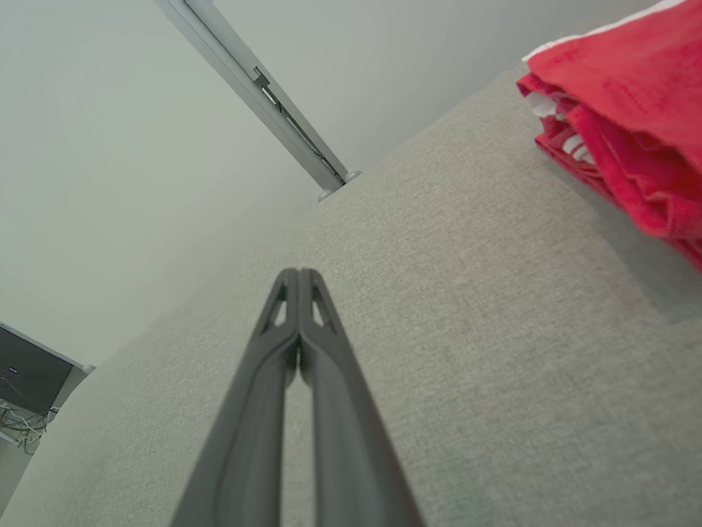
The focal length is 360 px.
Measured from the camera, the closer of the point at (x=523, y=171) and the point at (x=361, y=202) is the point at (x=523, y=171).
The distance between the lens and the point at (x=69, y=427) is 47 cm.
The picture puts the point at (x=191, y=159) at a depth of 67 cm.
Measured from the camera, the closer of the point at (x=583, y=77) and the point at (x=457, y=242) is the point at (x=583, y=77).
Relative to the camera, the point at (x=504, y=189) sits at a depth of 25 cm.
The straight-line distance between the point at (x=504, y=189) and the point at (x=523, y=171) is 2 cm.
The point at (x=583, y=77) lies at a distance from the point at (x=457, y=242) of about 11 cm.
